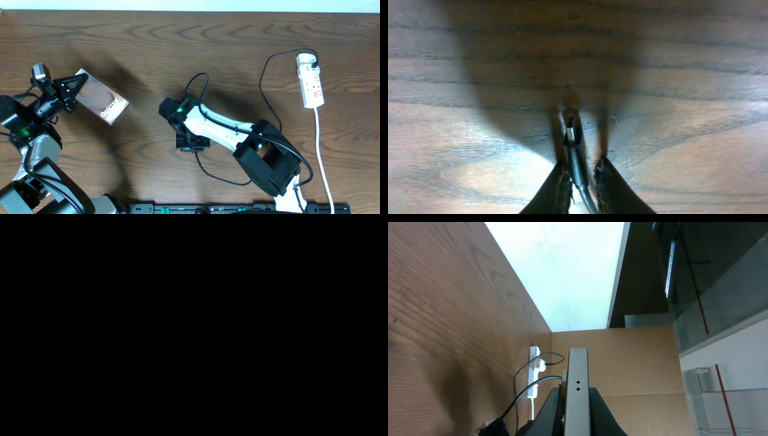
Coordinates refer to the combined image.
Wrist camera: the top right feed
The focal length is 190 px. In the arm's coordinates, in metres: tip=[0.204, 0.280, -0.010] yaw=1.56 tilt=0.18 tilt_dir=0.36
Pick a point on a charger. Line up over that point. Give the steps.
Charger: pixel (574, 156)
Spot straight below the gripper: (575, 174)
Offset right in the image ≈ 0.000 m
Offset up in the image ≈ 0.013 m
Image right, in the arm's axes = (cos(yaw), sin(yaw)) = (cos(1.56), sin(1.56)) = (0.011, 1.000)
Image up, in the arm's axes = (-sin(yaw), cos(yaw)) = (-1.000, 0.011)
Move = offset right × image right + offset up × image up = 0.000 × (0.011, 1.000) + 0.013 × (-1.000, 0.011) = (-0.013, 0.000) m
Goal = tip + move = (0.204, 0.280) + (-0.013, 0.000) = (0.191, 0.280) m
Distance to move = √((-0.013)² + 0.000²) = 0.013 m
Lined up to begin with (within 0.02 m)? 0.013 < 0.02, so yes
